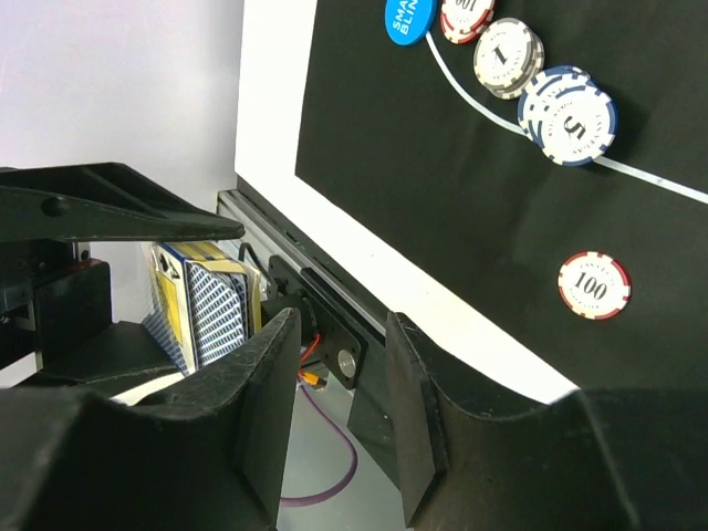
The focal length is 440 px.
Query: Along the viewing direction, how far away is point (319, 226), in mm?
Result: Looks like 482 millimeters.
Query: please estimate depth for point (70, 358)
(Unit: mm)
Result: I'd estimate 213 millimeters.
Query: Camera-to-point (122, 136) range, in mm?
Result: Approximately 575 millimeters.
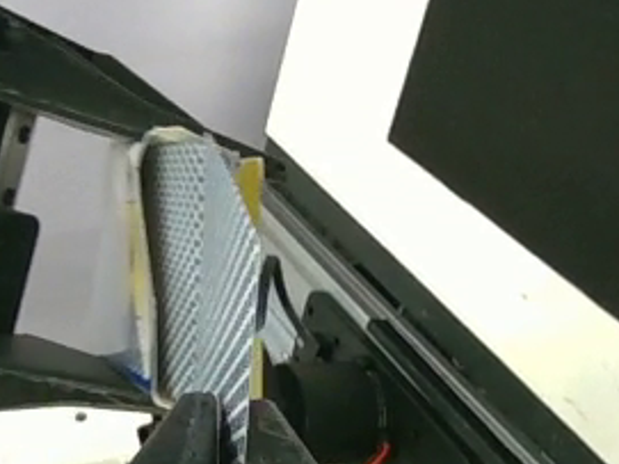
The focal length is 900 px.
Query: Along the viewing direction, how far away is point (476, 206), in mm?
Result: Looks like 491 millimeters.
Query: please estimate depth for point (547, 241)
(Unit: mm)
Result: I'd estimate 442 millimeters.
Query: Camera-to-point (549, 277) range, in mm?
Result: Approximately 439 millimeters.
